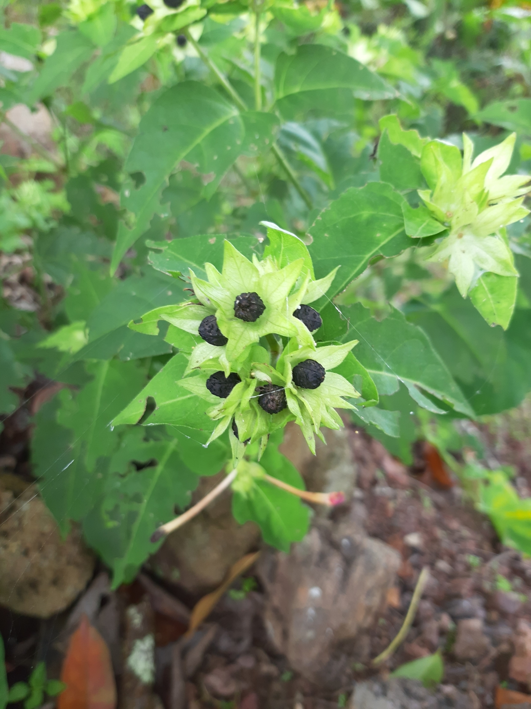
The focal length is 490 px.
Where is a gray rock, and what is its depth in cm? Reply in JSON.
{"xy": [325, 595], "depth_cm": 23.1}
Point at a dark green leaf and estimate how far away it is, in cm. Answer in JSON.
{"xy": [356, 233], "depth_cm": 13.0}
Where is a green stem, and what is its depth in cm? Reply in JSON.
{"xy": [244, 107], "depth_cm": 17.6}
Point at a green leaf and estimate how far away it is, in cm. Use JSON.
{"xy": [172, 144], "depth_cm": 15.2}
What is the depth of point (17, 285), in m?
0.322
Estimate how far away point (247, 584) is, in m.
0.242
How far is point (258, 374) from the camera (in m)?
0.106
